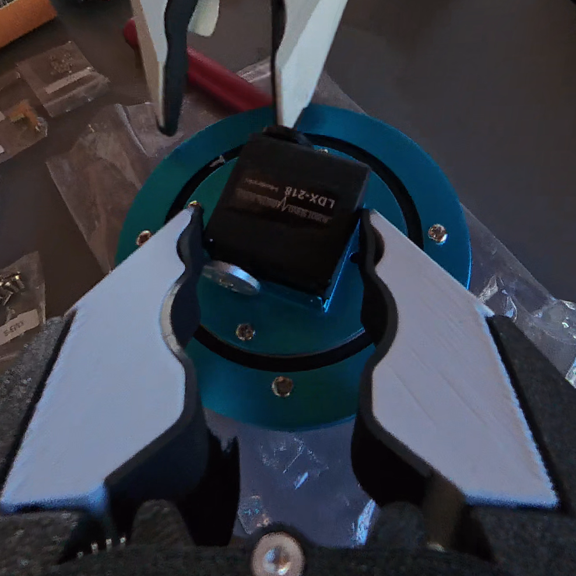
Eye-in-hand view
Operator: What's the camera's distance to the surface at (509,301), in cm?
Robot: 22.1 cm
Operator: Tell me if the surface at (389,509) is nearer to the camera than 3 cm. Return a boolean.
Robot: false
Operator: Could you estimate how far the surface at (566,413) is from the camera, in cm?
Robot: 7.5 cm
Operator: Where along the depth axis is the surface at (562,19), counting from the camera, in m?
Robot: 0.281 m
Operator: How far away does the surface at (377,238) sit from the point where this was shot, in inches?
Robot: 4.7 in
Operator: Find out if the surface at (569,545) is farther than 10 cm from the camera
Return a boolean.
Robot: false
